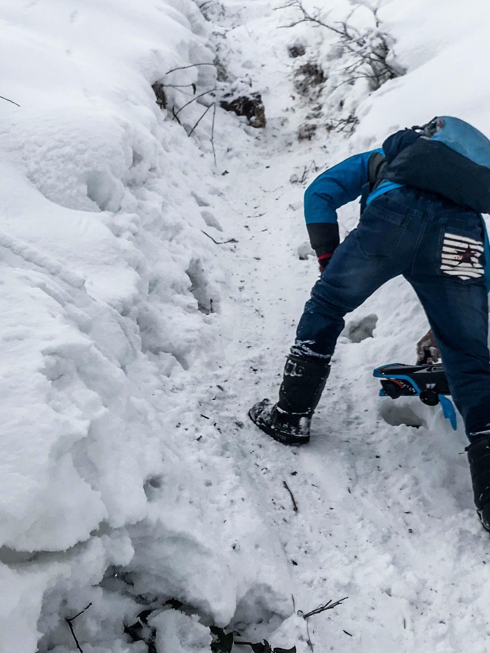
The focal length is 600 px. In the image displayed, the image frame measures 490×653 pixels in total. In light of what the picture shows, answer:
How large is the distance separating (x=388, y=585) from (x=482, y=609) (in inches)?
13.4

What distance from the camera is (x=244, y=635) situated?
7.27 feet

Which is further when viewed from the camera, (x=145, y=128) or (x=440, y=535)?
(x=145, y=128)

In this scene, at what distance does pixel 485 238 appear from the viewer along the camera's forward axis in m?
2.75

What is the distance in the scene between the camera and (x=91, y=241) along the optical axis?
3.23 meters

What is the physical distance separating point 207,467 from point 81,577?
808mm

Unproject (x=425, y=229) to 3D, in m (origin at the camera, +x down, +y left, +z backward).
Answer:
(-0.44, -0.82, -2.64)

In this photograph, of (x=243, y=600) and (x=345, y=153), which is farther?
(x=345, y=153)

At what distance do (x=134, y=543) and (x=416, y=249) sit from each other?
5.27 ft

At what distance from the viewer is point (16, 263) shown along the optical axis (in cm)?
254

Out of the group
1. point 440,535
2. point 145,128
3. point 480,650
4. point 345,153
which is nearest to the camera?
point 480,650

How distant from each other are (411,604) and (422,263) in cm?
133

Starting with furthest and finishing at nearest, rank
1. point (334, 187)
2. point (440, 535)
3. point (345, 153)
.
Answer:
point (345, 153)
point (334, 187)
point (440, 535)

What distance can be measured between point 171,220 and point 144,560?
2522 mm

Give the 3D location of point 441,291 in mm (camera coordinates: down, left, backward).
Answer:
(-156, -879, -2616)

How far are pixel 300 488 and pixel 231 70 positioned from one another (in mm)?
6415

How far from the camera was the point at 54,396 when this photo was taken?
200 centimetres

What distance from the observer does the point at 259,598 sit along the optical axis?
2.28m

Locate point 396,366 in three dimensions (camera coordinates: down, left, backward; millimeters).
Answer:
(191, -743, -2953)

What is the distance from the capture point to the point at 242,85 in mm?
7038

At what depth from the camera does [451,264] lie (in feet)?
8.50

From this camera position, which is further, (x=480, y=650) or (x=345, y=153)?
(x=345, y=153)

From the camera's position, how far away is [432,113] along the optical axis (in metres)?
4.63
